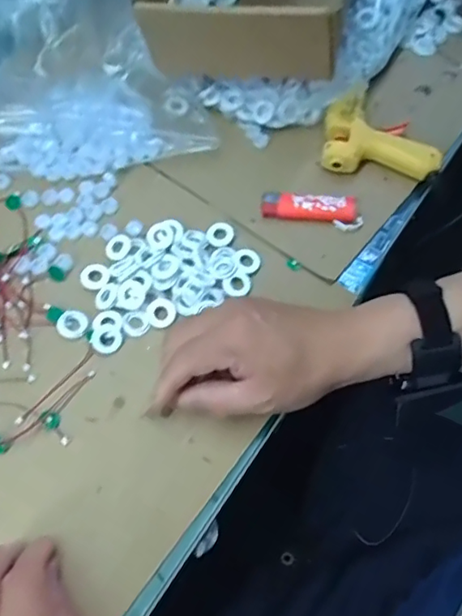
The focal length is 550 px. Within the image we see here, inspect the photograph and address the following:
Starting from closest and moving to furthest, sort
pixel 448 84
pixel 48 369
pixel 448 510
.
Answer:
pixel 48 369, pixel 448 510, pixel 448 84

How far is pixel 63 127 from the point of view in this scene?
1.679 feet

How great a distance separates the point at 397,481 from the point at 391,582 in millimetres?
88

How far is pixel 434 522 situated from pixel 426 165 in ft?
1.044

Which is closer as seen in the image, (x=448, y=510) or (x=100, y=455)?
(x=100, y=455)

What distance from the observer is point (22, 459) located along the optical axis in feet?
1.315

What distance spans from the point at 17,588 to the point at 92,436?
11.6 centimetres

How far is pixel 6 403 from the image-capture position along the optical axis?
16.44 inches

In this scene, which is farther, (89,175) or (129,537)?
(89,175)

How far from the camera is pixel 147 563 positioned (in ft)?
1.203

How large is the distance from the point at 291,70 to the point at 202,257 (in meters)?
0.181

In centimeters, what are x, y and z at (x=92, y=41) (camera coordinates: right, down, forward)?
(-13.5, -26.1, 55.5)

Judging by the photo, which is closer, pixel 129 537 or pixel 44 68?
pixel 129 537

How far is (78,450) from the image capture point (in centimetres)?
40.3

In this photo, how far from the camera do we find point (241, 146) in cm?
53.1

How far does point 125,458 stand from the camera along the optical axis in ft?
1.317

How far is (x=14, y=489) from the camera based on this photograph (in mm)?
391

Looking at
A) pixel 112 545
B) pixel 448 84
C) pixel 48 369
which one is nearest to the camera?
pixel 112 545

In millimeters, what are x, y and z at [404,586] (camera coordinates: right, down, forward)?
(153, 246, 473)

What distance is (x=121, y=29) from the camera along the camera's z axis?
54.1 cm

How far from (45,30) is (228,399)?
0.417 meters

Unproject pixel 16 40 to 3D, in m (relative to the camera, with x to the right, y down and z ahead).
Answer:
(-0.208, -0.260, 0.553)

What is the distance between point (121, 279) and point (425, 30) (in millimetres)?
419
